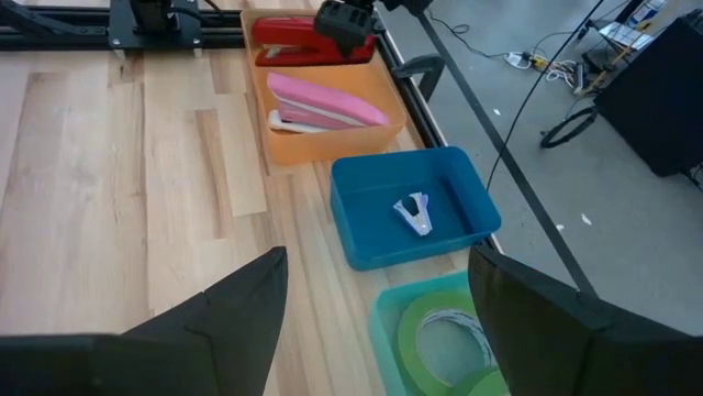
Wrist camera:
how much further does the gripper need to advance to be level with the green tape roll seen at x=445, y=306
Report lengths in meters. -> 0.234 m
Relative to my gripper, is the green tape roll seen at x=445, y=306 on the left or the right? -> Right
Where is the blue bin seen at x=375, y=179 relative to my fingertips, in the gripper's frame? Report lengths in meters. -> 0.023 m to the right / 0.083 m down / 0.351 m forward
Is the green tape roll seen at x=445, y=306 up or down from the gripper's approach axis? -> Down
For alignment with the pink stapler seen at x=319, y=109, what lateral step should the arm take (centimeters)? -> 5.0 cm to the left
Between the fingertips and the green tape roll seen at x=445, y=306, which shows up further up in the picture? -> The fingertips
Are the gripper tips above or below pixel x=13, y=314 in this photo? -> Above
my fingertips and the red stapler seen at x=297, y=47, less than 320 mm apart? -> Nope
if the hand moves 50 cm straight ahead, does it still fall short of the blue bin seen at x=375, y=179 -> Nope
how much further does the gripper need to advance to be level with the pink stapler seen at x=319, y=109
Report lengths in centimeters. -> 38.1 cm
